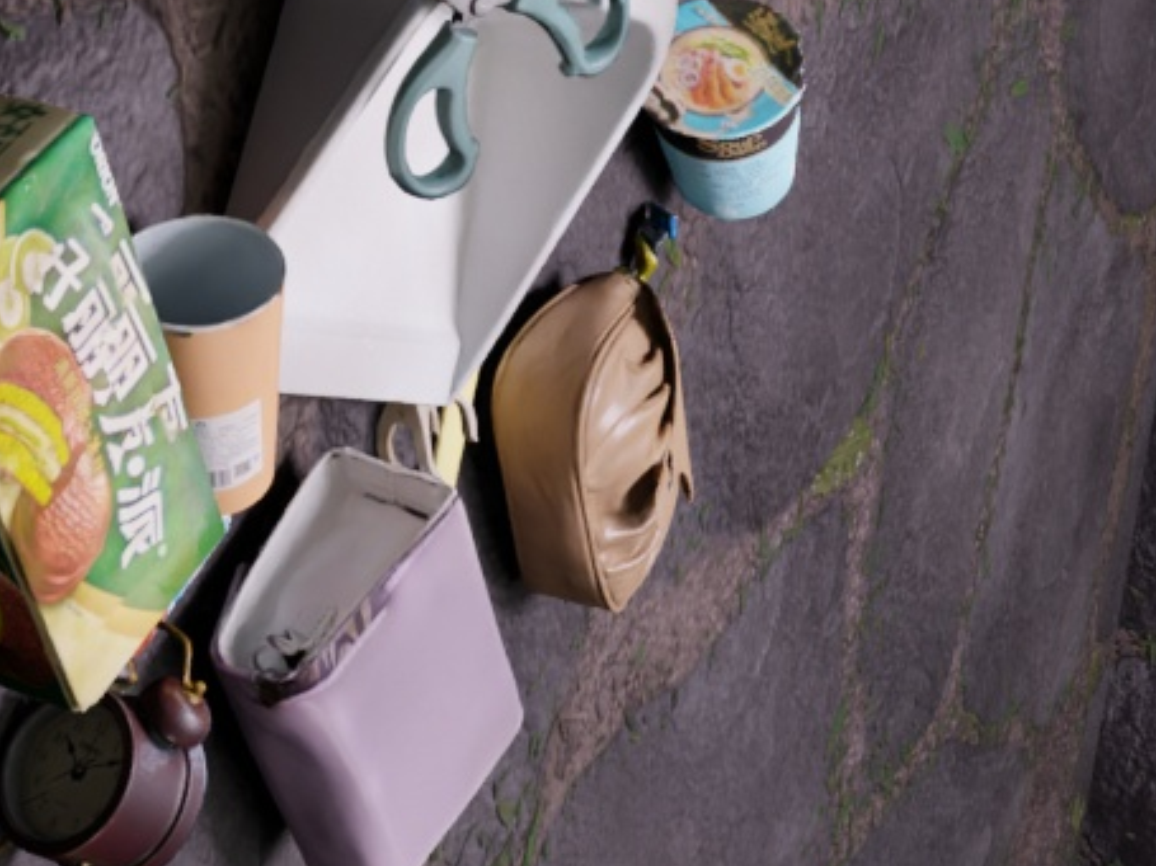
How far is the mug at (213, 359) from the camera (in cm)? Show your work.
Edges: (171, 220), (260, 500)
Actual size ≈ 13.0 cm
Apparent size = √((260 - 171)² + (500 - 220)²) = 294 px
Focal length ≈ 2330 px
Depth = focal length · actual size / apparent size = 2330 · 13.0 / 294 = 103.0 cm
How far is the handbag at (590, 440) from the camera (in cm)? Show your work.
Edges: (573, 283), (617, 611)
Actual size ≈ 19.9 cm
Apparent size = √((617 - 573)² + (611 - 283)²) = 331 px
Depth = focal length · actual size / apparent size = 2330 · 19.9 / 331 = 140.1 cm
